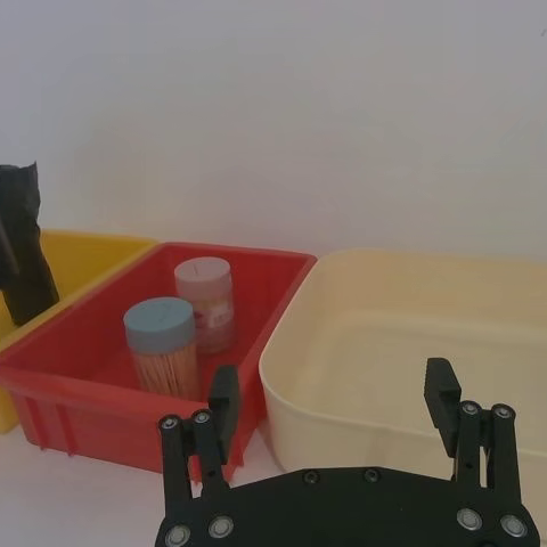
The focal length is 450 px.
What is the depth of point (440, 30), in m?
0.388
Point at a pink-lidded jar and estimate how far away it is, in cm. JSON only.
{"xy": [203, 278], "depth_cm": 38.8}
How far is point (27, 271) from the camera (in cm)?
41.1
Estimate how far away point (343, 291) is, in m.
0.462
